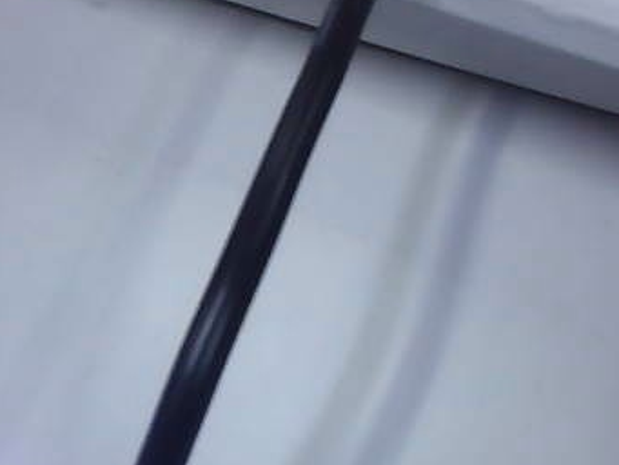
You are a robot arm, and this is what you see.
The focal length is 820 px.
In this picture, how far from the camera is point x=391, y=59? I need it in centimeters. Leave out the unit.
19.3

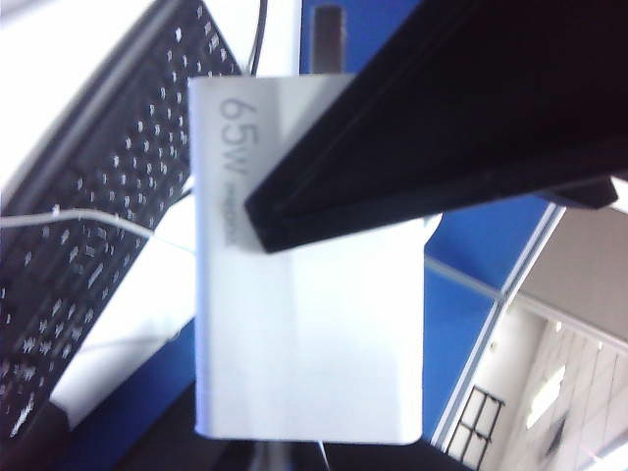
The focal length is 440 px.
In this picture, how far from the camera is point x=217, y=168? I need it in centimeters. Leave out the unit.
8.3

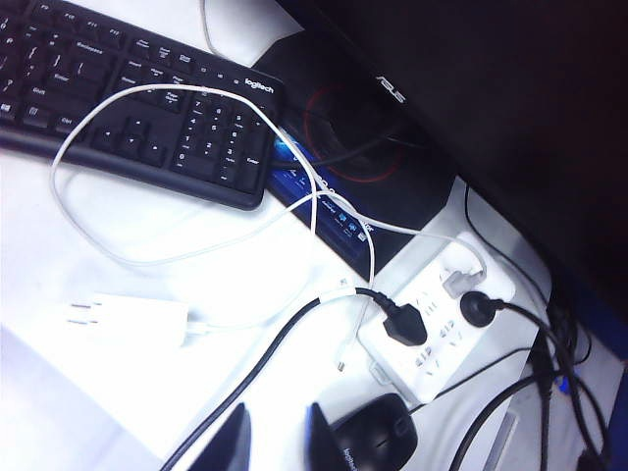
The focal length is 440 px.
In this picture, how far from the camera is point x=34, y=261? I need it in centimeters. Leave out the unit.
35.6

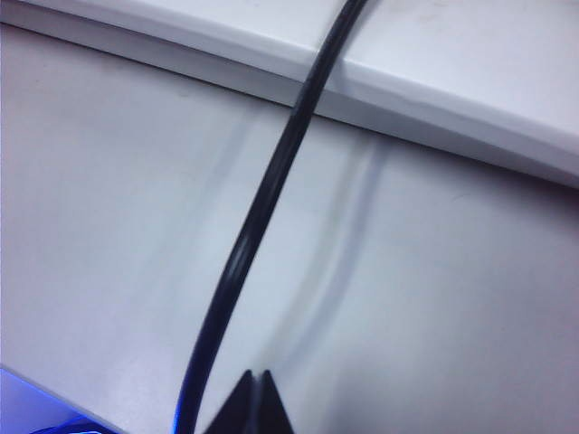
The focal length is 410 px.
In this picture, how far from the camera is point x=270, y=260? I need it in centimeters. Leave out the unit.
16.3

